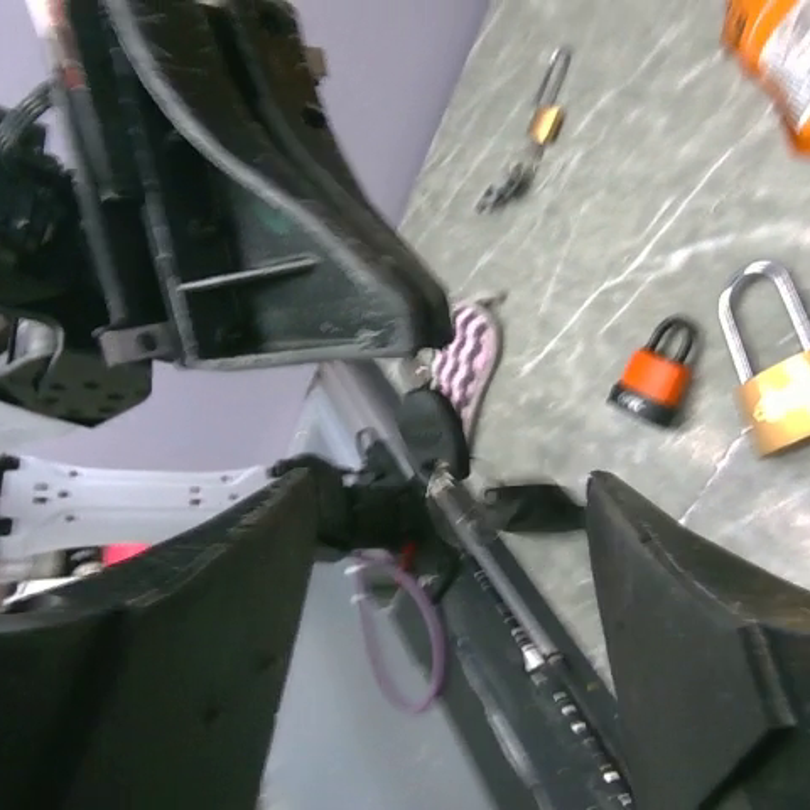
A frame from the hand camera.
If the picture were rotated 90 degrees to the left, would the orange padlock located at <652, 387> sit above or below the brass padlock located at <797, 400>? Below.
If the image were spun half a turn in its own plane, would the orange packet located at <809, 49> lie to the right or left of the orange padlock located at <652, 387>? Left.
